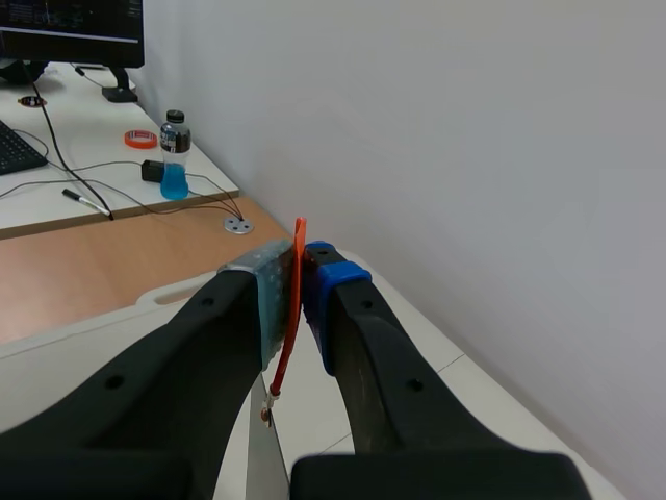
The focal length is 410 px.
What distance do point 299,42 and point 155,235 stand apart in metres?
0.53

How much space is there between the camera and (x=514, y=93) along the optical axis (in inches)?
22.23

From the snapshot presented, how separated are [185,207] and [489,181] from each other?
749 mm

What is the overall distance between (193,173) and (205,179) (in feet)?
0.14

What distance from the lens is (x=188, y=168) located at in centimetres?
116.7

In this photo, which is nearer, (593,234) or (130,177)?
(593,234)

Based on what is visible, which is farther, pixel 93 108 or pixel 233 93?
pixel 93 108

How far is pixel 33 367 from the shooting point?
40.4 centimetres

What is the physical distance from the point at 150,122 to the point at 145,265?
69.4 centimetres

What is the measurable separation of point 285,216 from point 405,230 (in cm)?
38.2

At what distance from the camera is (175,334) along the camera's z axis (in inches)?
2.98

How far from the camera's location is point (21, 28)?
1047 mm

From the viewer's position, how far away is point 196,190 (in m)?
1.09

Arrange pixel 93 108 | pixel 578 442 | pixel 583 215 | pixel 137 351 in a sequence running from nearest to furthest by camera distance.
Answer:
1. pixel 137 351
2. pixel 583 215
3. pixel 578 442
4. pixel 93 108

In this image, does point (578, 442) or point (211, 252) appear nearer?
point (578, 442)

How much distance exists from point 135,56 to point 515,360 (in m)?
1.33

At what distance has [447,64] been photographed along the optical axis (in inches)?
24.53

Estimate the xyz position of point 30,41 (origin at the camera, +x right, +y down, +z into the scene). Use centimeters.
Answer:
(-82.2, -55.0, 107.1)

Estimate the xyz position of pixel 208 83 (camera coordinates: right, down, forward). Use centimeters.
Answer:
(-37.0, -46.3, 114.7)

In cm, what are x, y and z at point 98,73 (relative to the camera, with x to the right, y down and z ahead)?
(-92.4, -66.8, 154.3)

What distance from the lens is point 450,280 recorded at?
72.9 centimetres

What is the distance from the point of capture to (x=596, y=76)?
1.608ft

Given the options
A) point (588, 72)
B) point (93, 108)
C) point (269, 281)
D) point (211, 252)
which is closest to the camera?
point (269, 281)
